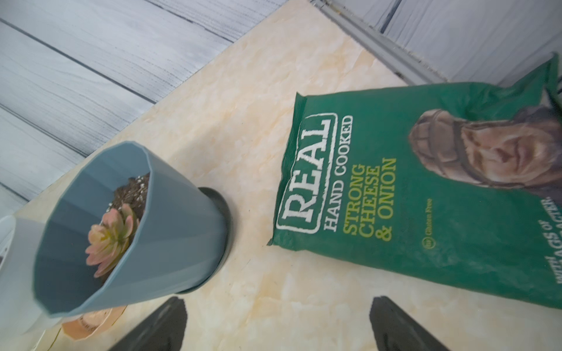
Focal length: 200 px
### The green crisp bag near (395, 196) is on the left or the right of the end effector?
Right

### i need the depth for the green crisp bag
About 7 in

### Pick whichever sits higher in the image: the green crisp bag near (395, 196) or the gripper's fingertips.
The green crisp bag near (395, 196)

